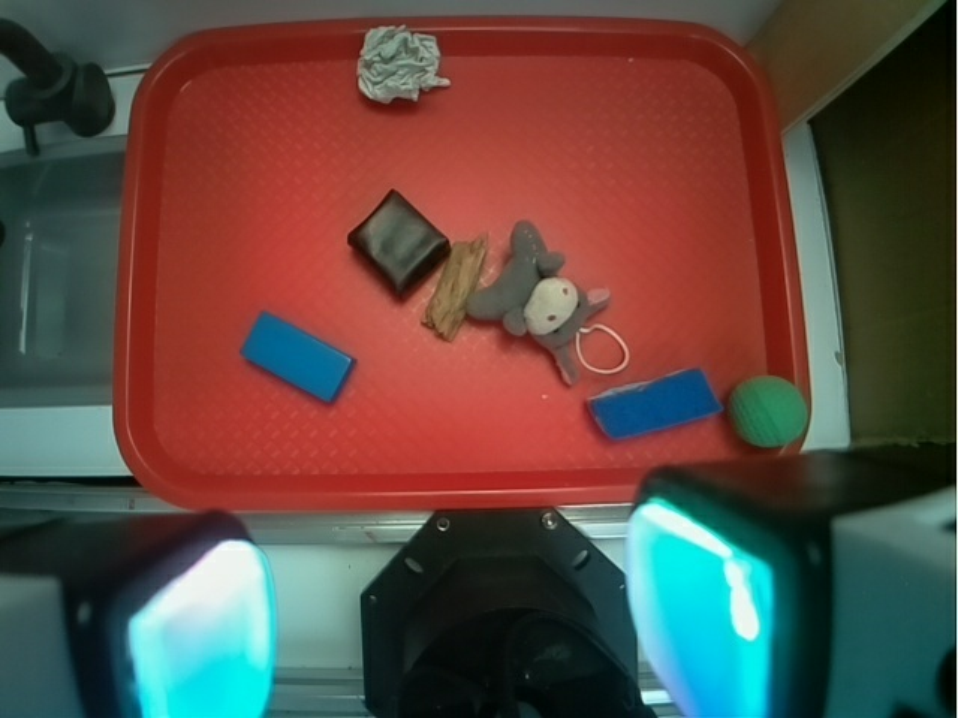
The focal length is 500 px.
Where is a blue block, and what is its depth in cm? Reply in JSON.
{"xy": [300, 356], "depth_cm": 27.9}
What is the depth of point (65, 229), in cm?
29.6
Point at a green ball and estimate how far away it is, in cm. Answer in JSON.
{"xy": [768, 409], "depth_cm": 25.8}
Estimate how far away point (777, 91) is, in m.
0.288
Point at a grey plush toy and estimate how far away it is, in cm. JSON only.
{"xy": [539, 298], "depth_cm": 27.1}
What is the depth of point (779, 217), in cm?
28.1
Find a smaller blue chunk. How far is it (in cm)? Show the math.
Location: (654, 403)
Opposite edges: (596, 422), (711, 390)
Size in pixels = √((711 - 596)² + (422 - 390)²) = 119 px
Real size ≈ 6.8 cm
Distance = focal length · real size / size in pixels = 500 · 6.8 / 119 = 28.6 cm
